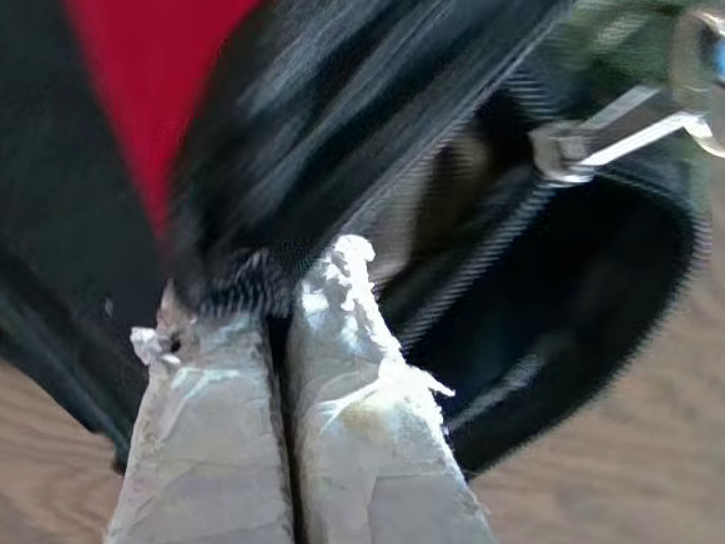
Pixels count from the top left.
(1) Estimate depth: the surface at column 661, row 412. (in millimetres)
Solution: 357 mm
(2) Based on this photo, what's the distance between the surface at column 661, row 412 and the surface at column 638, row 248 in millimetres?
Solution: 190 mm
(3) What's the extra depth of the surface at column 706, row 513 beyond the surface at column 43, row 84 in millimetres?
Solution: 138 mm
